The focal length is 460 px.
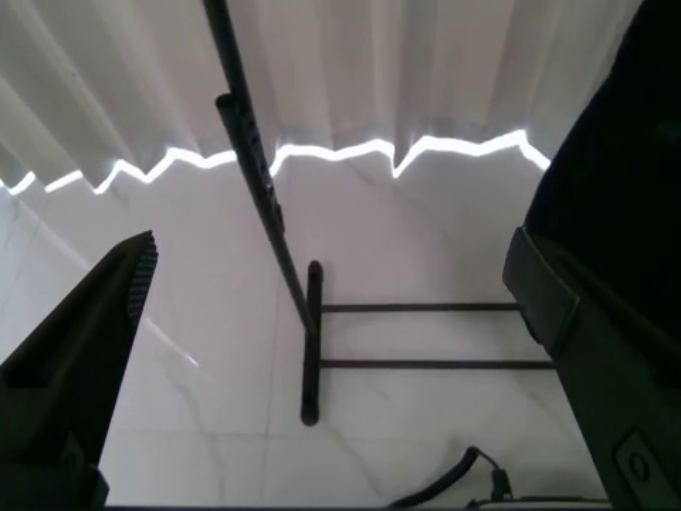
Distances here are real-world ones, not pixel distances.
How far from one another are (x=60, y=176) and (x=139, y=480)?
0.943 m

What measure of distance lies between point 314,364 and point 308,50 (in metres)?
0.734

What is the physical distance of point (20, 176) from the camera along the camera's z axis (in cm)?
134.6

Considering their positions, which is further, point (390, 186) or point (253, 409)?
point (390, 186)

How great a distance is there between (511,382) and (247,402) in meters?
0.584

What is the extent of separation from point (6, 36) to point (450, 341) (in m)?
1.222

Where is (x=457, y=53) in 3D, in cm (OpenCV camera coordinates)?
(27.4, -47.9, 112.2)

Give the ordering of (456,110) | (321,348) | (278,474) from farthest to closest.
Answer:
(456,110) > (321,348) > (278,474)

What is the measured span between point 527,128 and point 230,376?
1031 millimetres

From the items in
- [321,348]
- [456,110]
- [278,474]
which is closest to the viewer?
[278,474]

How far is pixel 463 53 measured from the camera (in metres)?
1.122

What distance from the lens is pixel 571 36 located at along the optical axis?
107.1cm

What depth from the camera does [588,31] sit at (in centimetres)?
105.4

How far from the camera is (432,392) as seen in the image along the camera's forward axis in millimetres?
1035

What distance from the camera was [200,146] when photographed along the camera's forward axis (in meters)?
1.362

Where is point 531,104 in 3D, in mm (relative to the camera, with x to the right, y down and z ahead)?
(498, -398, 1264)

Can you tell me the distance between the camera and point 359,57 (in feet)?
3.652

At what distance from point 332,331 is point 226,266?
13.36 inches

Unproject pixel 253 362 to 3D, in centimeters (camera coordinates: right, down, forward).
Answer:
(-20.9, 25.6, 108.6)

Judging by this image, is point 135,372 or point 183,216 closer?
point 135,372

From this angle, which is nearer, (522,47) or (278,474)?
(278,474)

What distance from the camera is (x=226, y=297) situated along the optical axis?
3.842 feet

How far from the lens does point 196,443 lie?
0.997 m
